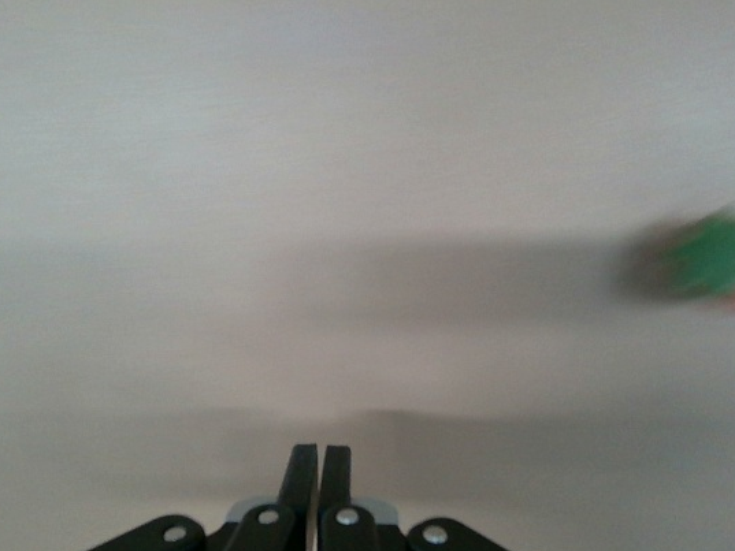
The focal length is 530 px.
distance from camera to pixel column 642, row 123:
0.18 m
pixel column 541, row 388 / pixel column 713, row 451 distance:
0.07 m
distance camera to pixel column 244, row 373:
0.20 m
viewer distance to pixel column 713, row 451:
0.20 m
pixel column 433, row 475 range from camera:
0.20 m
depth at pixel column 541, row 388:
0.20 m
